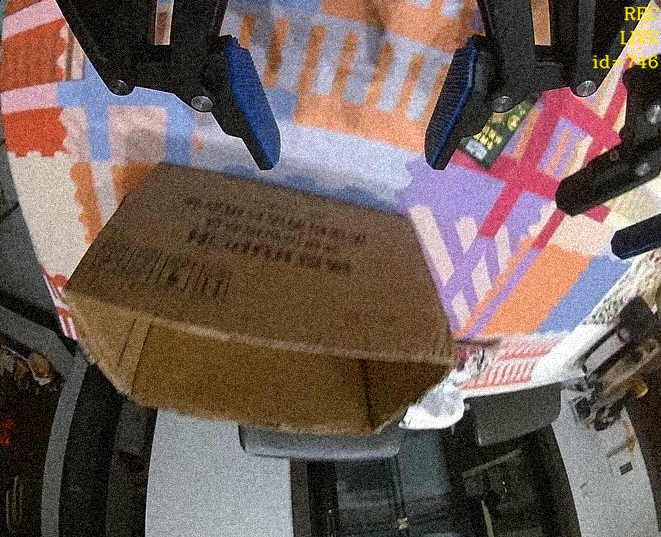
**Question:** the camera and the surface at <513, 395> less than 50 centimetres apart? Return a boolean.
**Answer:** false

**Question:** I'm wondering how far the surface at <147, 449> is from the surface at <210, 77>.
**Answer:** about 366.6 centimetres

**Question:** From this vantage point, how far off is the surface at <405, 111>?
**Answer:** about 20.5 centimetres

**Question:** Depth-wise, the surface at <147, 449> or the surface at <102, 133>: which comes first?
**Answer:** the surface at <102, 133>

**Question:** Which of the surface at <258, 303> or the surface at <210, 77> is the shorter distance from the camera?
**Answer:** the surface at <210, 77>

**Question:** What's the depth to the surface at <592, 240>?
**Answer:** about 30.7 centimetres

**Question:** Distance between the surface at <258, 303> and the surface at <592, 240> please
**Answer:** about 42.7 centimetres

